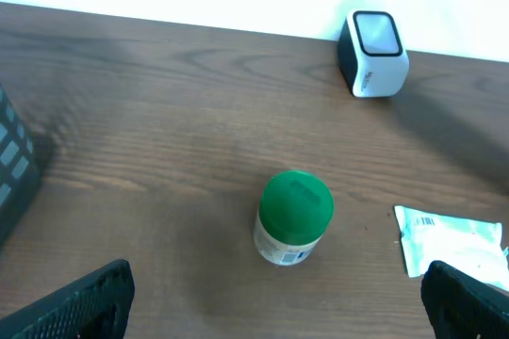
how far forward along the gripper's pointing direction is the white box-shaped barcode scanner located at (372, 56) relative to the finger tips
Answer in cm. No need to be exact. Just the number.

42

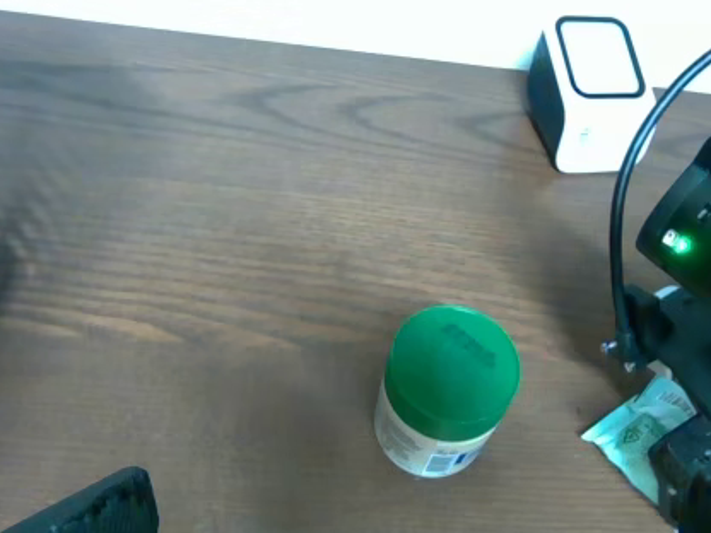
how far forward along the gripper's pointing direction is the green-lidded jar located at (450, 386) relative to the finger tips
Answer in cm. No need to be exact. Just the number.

15

